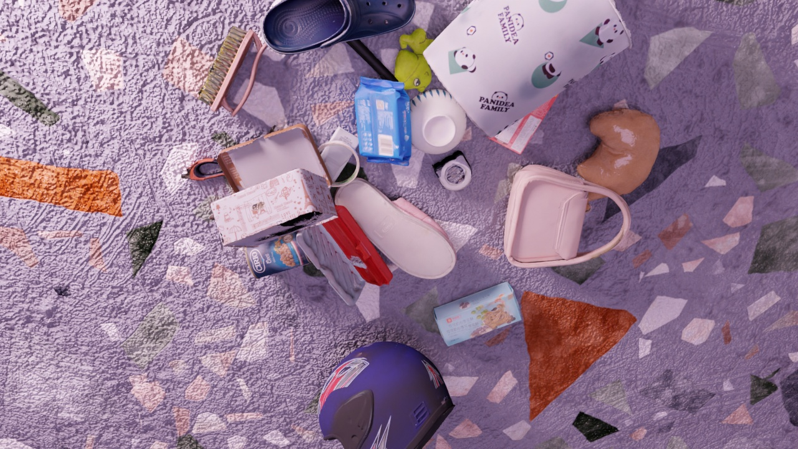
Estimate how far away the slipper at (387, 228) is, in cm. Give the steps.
Edge pixels: (347, 183), (448, 273)
True size across the view ≈ 26.1 cm
Apparent size = √((448 - 347)² + (273 - 183)²) = 135 px
Focal length ≈ 570 px
Depth = focal length × true size / apparent size = 570 × 26.1 / 135 = 110.2 cm
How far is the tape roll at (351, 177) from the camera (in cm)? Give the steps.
Edge pixels: (331, 140), (345, 186)
True size across the view ≈ 8.6 cm
Apparent size = √((345 - 331)² + (186 - 140)²) = 48 px
Depth = focal length × true size / apparent size = 570 × 8.6 / 48 = 102.1 cm
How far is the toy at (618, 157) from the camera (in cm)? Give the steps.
Edge pixels: (633, 109), (607, 188)
True size across the view ≈ 16.0 cm
Apparent size = √((633 - 607)² + (188 - 109)²) = 83 px
Depth = focal length × true size / apparent size = 570 × 16.0 / 83 = 109.9 cm
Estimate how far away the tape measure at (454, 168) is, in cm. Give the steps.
Edge pixels: (445, 157), (464, 188)
True size across the view ≈ 6.9 cm
Apparent size = √((464 - 445)² + (188 - 157)²) = 36 px
Depth = focal length × true size / apparent size = 570 × 6.9 / 36 = 109.2 cm
